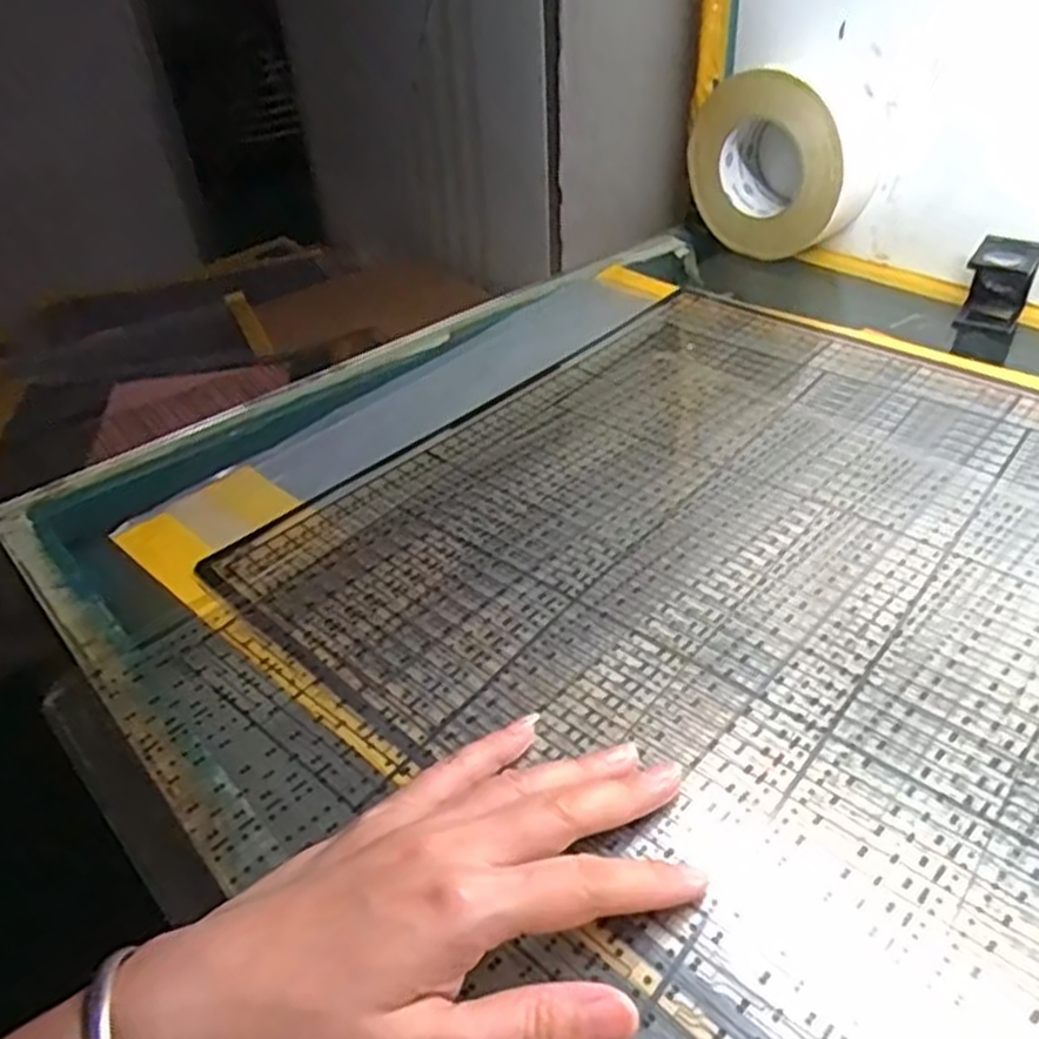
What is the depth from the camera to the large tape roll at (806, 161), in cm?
67.1
